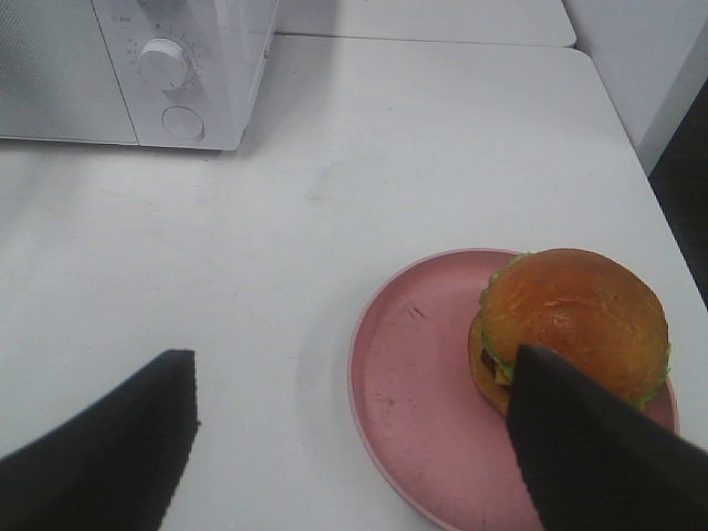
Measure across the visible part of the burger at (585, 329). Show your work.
Physical size ~ 11.7 cm
Endpoints: (469, 334), (668, 326)
Size in pixels = sqrt((668 - 469)**2 + (334 - 326)**2) = 199 px
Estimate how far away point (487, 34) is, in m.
0.70
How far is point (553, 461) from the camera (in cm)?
10.1
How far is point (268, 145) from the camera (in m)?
0.55
